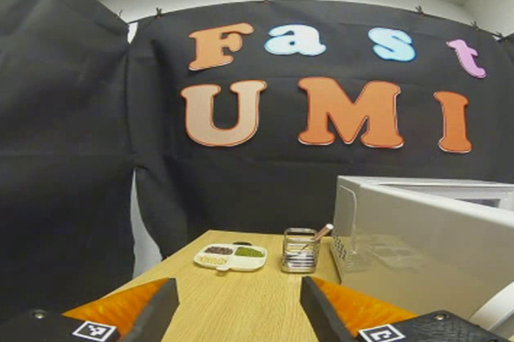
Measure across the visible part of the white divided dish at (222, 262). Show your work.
Physical size ~ 18.8 cm
Opposite edges: (193, 257), (266, 257)
Size in pixels = 266 - 193 = 73 px
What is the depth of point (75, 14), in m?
0.681
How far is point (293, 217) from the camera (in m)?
0.943
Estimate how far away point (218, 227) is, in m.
1.023
